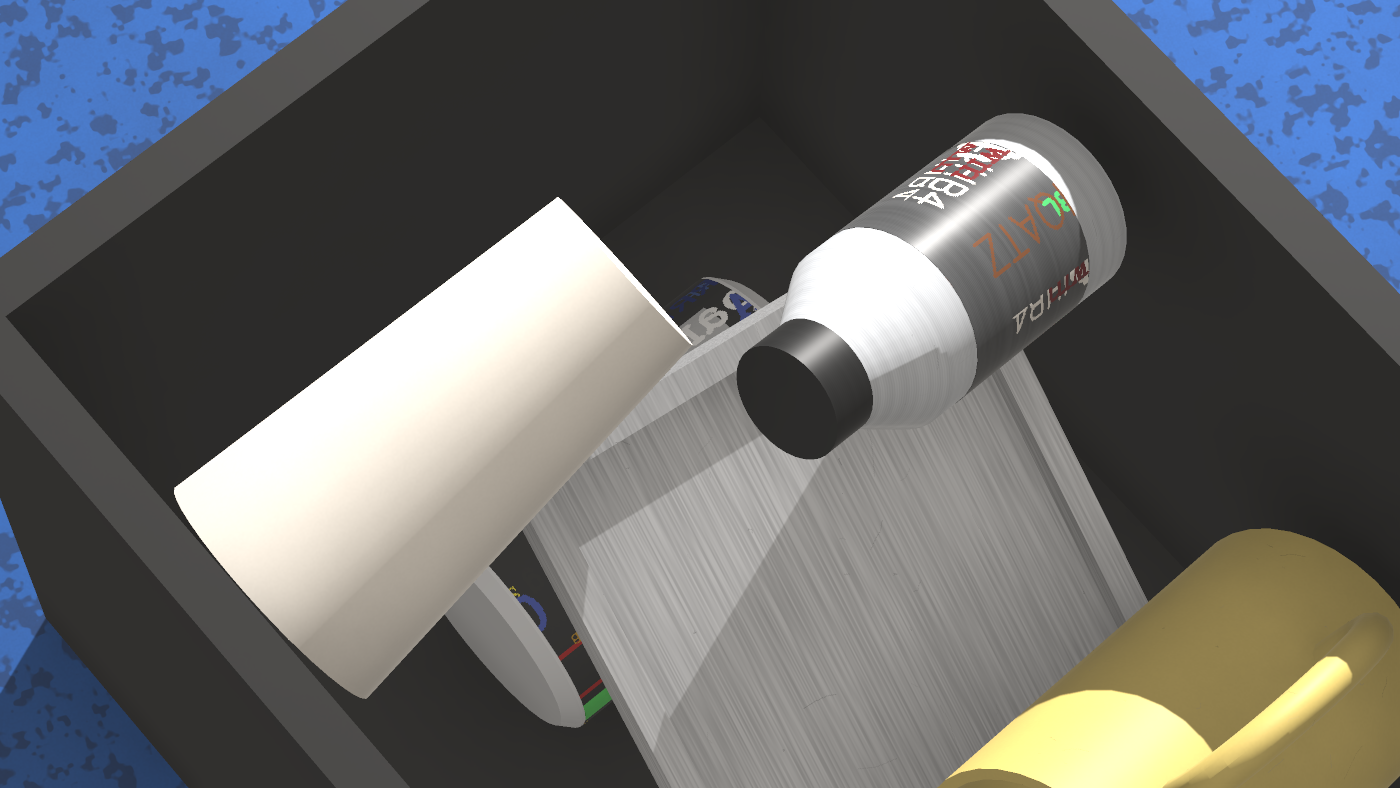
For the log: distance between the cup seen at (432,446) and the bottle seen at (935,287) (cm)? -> 12.2 cm
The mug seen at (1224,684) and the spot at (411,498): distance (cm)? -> 20.5 cm
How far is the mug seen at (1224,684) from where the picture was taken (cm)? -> 105.9 cm
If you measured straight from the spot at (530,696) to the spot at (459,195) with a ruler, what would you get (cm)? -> 13.6 cm
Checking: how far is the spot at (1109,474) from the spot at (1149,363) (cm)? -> 8.7 cm
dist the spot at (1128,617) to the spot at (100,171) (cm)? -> 34.0 cm
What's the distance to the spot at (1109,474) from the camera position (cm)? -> 122.6 cm
